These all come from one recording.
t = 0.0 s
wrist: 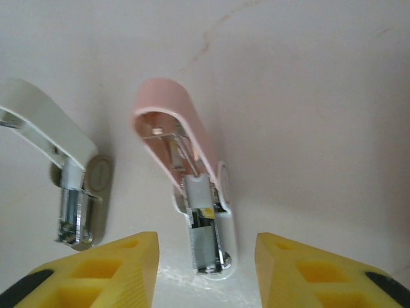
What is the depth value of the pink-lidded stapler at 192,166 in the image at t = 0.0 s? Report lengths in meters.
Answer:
approx. 0.122 meters
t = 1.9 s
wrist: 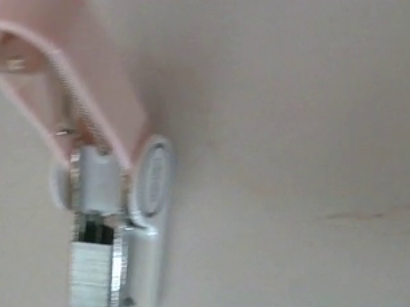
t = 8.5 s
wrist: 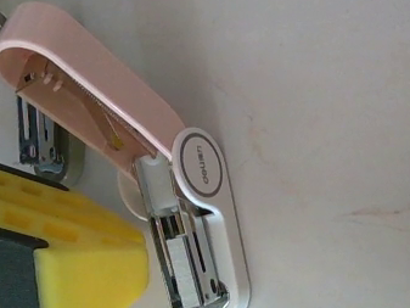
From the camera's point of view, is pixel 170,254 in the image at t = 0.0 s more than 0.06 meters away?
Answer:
yes
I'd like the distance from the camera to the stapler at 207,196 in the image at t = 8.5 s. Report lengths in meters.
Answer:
approx. 0.150 meters
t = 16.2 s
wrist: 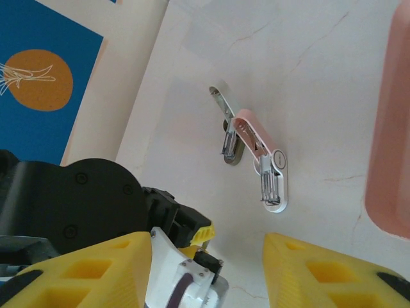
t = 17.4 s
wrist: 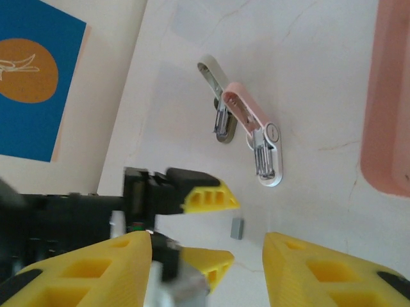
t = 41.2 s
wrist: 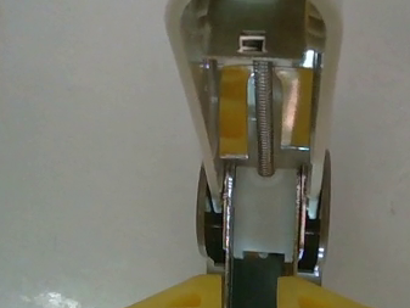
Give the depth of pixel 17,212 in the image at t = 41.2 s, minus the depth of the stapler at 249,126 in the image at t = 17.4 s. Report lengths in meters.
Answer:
-0.135 meters
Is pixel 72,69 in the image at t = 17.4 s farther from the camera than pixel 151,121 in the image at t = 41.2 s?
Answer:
yes
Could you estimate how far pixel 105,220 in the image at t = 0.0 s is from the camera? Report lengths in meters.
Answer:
approx. 0.165 meters
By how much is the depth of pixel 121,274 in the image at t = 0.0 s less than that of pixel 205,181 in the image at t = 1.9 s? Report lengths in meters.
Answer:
0.093 meters
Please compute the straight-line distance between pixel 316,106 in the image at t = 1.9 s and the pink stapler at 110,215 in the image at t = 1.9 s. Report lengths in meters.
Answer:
approx. 0.062 meters
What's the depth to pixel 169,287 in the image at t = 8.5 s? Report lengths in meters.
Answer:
approx. 0.152 meters
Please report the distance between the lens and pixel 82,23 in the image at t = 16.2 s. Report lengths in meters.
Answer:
approx. 0.707 meters
